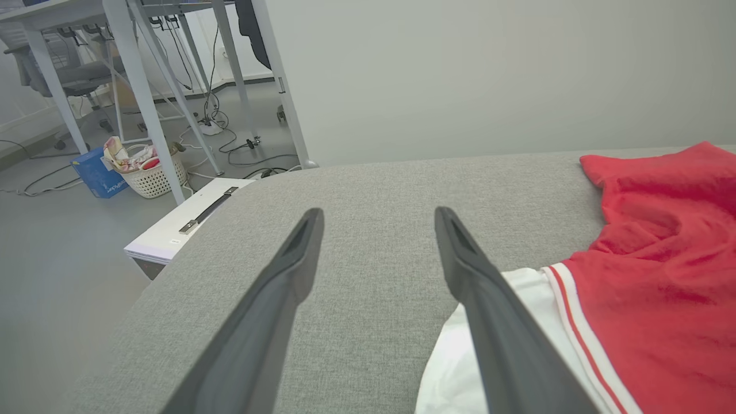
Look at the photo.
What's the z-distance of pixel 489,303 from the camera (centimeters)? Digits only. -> 6.6
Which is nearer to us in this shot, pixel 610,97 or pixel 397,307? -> pixel 397,307
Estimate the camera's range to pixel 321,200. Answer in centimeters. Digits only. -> 36.5
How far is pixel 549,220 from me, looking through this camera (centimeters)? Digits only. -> 27.3
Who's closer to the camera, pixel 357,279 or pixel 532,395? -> pixel 532,395
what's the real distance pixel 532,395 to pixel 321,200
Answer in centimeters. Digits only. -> 33.1
